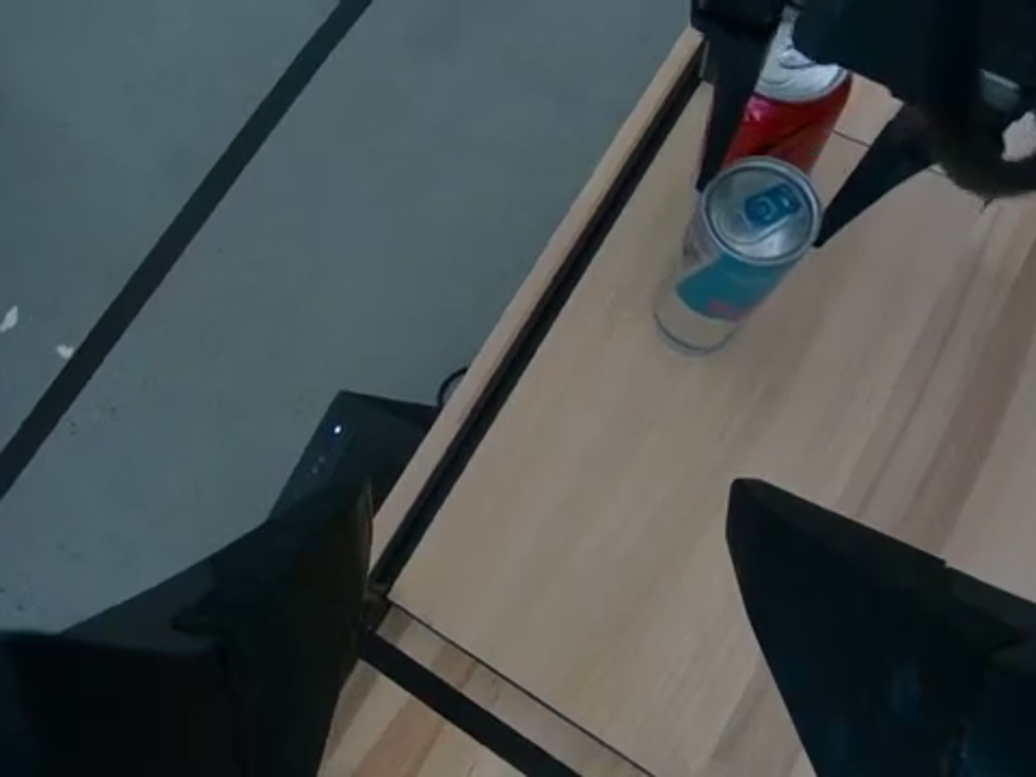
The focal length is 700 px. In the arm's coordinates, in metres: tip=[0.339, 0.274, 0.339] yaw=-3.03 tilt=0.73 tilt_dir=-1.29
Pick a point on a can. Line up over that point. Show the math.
Can: pixel (756, 219)
Where the gripper would land: (608, 621)
Gap right in the image ≈ 0.076 m
Gap up in the image ≈ 0.160 m
Image right, in the arm's axes = (cos(yaw), sin(yaw)) = (cos(-3.03), sin(-3.03)) = (-0.994, -0.111)
Image up, in the arm's axes = (-sin(yaw), cos(yaw)) = (0.111, -0.994)
Move = gap right × image right + gap up × image up = 0.076 × (-0.994, -0.111) + 0.160 × (0.111, -0.994) = (-0.058, -0.167) m
Goal = tip + move = (0.339, 0.274) + (-0.058, -0.167) = (0.281, 0.107) m
Distance to move = √((-0.058)² + (-0.167)²) = 0.177 m
Lined up before the move (within 0.02 m)? 0.177 ≥ 0.02, so no
